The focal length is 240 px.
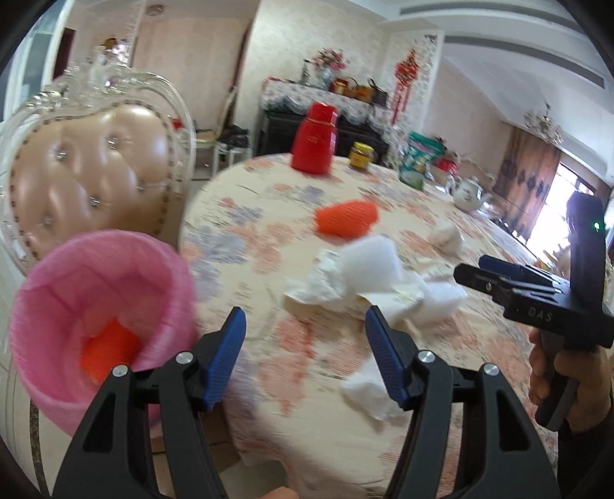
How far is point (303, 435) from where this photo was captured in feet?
0.51

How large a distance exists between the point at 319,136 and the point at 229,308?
0.61 metres

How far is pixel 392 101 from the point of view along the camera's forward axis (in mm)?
2377

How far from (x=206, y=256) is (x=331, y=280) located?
0.579 ft

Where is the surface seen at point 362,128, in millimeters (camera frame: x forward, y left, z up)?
(2529, -686, 1497)

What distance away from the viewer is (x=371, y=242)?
271 mm

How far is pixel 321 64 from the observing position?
205.4cm

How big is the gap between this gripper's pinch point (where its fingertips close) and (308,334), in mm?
128

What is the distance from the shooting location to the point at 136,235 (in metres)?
0.24

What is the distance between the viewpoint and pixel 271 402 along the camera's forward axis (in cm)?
17.5

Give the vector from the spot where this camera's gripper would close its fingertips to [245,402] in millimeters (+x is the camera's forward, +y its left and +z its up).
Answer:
(43, 53, -97)

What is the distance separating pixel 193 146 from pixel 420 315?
591mm

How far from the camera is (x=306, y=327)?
0.25m

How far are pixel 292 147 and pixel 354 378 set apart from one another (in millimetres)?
2462

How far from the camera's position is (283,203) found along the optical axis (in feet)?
1.65

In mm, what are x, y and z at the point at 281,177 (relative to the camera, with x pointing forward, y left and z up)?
(636, 68, 208)

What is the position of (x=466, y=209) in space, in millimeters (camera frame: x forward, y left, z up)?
(868, -718, 195)

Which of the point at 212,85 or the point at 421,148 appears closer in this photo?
the point at 421,148

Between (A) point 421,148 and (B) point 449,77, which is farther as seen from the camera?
(B) point 449,77

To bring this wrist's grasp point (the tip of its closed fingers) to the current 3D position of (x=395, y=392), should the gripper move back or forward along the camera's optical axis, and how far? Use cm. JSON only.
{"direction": "back", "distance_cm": 5.9}

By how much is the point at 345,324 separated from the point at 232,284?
14.6cm

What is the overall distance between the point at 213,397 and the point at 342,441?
153 mm

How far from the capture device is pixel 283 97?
80.44 inches

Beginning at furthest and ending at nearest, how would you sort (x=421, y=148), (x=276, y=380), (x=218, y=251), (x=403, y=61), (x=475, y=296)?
(x=403, y=61), (x=421, y=148), (x=475, y=296), (x=218, y=251), (x=276, y=380)

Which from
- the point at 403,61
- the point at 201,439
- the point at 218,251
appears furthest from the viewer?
the point at 403,61

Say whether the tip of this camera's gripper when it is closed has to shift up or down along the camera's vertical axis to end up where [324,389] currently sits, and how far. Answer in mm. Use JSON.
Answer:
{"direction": "down", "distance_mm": 93}

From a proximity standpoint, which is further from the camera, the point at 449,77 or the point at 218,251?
the point at 449,77
